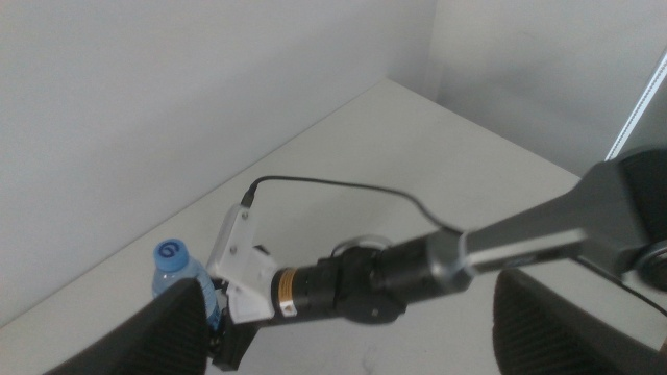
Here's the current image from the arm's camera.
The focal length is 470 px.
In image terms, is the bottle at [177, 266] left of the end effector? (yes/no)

Yes.

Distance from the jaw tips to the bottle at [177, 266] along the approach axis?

I'd say 32.5 centimetres.

